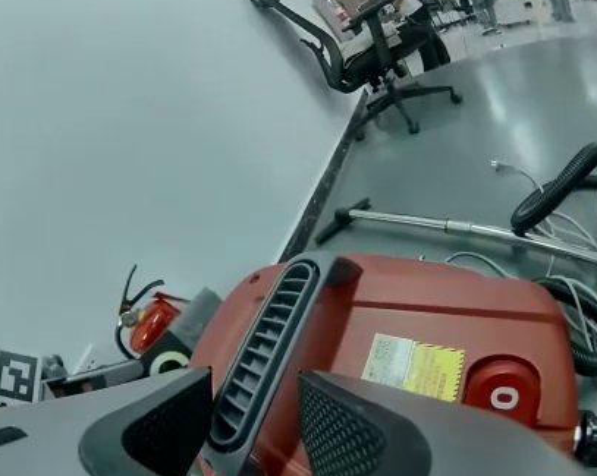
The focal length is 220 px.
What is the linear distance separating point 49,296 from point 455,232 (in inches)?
37.55

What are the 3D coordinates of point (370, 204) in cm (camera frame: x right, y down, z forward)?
(28.2, -13.3, 87.8)

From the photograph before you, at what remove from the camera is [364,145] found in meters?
1.284

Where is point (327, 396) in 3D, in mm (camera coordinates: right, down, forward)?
(14, 62, 77)

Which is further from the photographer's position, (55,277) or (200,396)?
(55,277)

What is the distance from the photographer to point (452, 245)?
56.1cm

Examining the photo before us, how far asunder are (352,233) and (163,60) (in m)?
0.867

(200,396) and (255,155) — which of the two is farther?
(255,155)

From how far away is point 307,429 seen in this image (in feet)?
0.281

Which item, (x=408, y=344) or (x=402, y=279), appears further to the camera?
(x=402, y=279)

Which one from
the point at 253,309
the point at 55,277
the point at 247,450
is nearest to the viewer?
the point at 247,450

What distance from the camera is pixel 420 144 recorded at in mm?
986

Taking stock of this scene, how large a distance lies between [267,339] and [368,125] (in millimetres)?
1667

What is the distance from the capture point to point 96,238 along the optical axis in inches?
14.61

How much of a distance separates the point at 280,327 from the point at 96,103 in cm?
68.9

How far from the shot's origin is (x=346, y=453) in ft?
0.207

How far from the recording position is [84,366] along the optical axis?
297 millimetres

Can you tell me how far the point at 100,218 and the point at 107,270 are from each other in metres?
0.122

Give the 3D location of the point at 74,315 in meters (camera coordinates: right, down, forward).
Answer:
(-0.474, 0.160, 0.308)

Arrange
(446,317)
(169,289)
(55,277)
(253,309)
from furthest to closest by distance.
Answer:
(169,289) → (55,277) → (253,309) → (446,317)

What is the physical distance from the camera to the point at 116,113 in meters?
0.422

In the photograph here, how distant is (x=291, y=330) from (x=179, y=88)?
2.584ft

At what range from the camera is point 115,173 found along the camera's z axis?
41.7 cm
